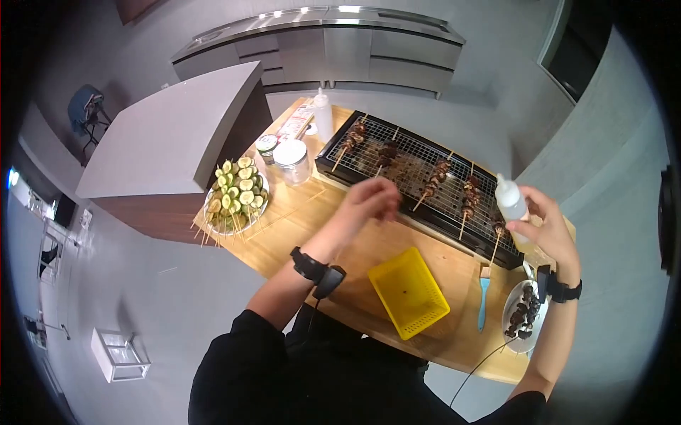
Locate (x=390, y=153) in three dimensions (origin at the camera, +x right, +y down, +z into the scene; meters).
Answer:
(0.119, -0.168, 0.515)

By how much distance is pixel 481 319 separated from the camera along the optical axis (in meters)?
0.42

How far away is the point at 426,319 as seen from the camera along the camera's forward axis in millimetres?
398

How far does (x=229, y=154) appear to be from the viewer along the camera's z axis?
2.036 feet

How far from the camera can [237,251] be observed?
49.5 centimetres

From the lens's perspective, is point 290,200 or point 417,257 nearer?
point 417,257

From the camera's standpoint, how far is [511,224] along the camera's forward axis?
0.27 m

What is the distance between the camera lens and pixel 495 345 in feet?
1.31

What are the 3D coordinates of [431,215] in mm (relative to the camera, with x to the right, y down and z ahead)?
(228, -12, 529)

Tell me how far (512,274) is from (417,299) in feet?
1.07

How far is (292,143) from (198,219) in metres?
0.36

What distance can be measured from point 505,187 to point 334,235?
11.56 inches

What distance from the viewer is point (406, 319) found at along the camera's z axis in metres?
0.44

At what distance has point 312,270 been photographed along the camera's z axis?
38.0 centimetres

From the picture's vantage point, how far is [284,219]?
21.41 inches

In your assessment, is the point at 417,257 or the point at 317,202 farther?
the point at 317,202

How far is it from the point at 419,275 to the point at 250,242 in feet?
1.34

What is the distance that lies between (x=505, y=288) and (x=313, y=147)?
27.46 inches

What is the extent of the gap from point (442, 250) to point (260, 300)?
1.364 ft

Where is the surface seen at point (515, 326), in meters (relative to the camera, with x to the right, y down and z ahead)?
(0.433, 0.267, 0.368)
